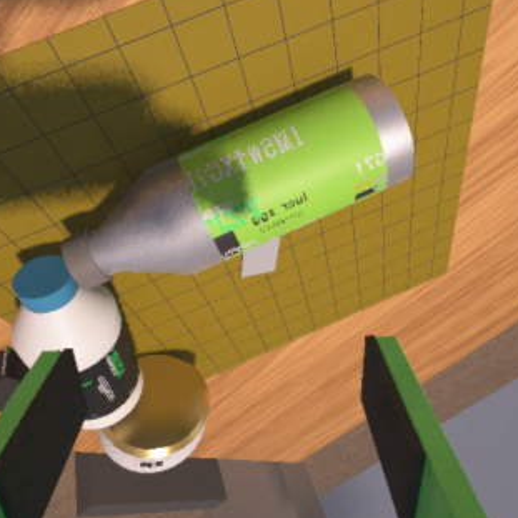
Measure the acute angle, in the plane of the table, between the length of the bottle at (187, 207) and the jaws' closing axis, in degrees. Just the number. 14
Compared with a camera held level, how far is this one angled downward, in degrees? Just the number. 39
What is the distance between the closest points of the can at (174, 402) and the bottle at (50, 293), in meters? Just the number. 0.007
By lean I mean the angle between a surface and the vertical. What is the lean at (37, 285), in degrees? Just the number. 0
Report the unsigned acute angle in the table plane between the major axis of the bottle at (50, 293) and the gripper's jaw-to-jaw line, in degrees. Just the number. 88
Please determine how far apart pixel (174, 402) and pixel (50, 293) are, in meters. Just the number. 0.155
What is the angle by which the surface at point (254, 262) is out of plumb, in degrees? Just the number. 90
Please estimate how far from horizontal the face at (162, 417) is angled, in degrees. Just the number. 90
